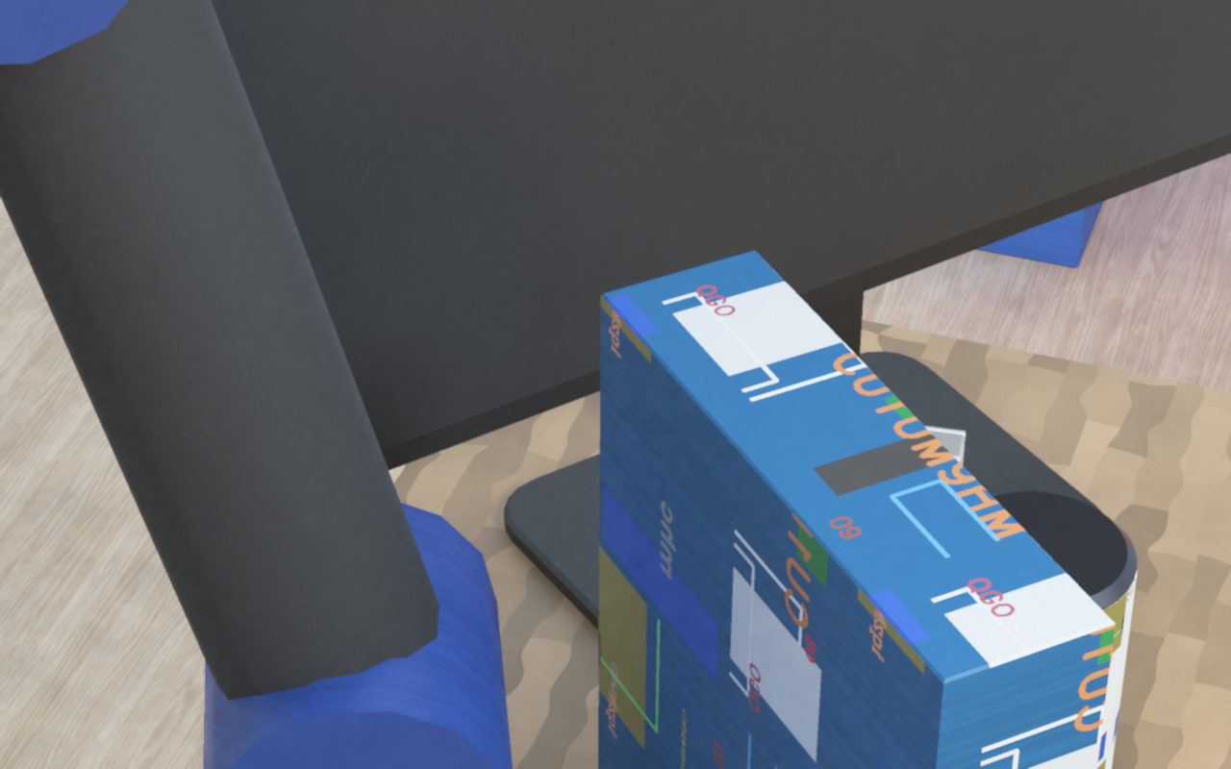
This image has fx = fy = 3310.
> What's the camera's distance to pixel column 545, row 136, in cm? Roughly is fine. Digits only.
120
> the depth at pixel column 631, row 378, in cm? Roughly is fine. Digits only.
100
> ok so pixel column 545, row 364 and pixel column 271, row 559, which one is further away from the camera in this shot
pixel column 545, row 364
> Estimate the true distance between pixel column 271, row 559 and pixel column 732, row 589. Give it in cm. Roughly is fine. Digits only.
14
